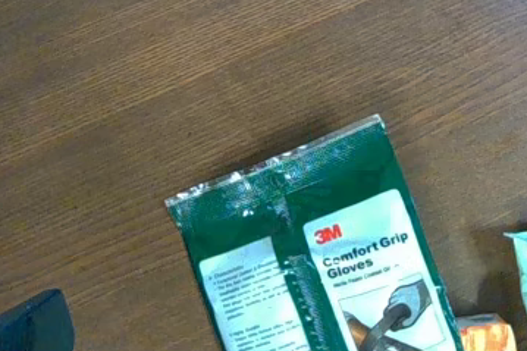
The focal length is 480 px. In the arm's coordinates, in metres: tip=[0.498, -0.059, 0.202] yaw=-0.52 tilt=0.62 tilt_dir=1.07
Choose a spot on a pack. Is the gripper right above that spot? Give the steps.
Pack: at (323, 290)
Spot straight below the gripper: (312, 256)
Gap right in the picture ≈ 0.006 m
Gap up in the picture ≈ -0.018 m
Picture right, in the arm's axes = (cos(yaw), sin(yaw)) = (cos(-0.52), sin(-0.52)) = (0.868, -0.497)
Picture up, in the arm's axes = (-sin(yaw), cos(yaw)) = (0.497, 0.868)
Move = gap right × picture right + gap up × picture up = 0.006 × (0.868, -0.497) + (-0.018) × (0.497, 0.868) = (-0.004, -0.019) m
New position = tip + move = (0.498, -0.059) + (-0.004, -0.019) = (0.494, -0.078) m
Distance to move = √((-0.004)² + (-0.019)²) = 0.019 m
Lined up (within 0.02 m)? 0.019 < 0.02, so yes
